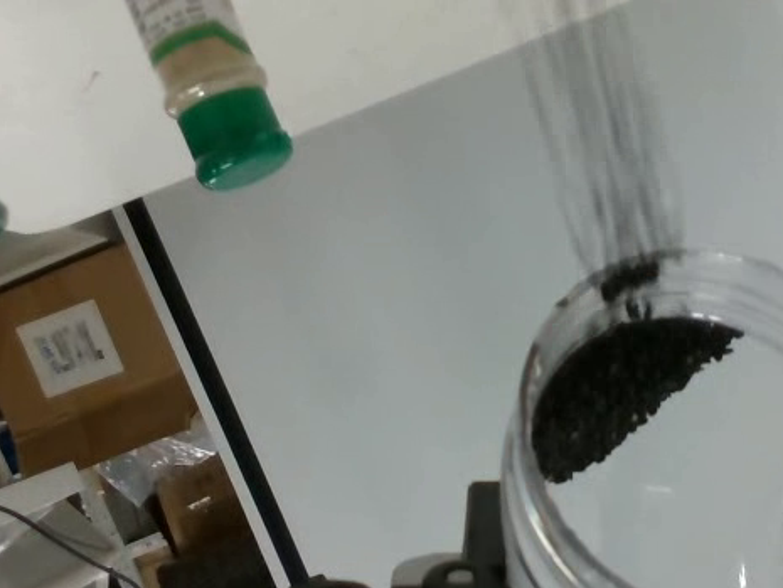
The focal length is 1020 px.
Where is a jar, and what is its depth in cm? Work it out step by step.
Pixel: (213, 76)
Edge pixels: (166, 100), (259, 65)
Size in pixels = √((259 - 166)² + (100 - 65)²) = 99 px
Real size ≈ 3.4 cm
Distance = focal length · real size / size in pixels = 1020 · 3.4 / 99 = 35.0 cm
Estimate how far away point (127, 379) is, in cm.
121.6
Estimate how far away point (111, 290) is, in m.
1.208
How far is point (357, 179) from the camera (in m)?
0.944
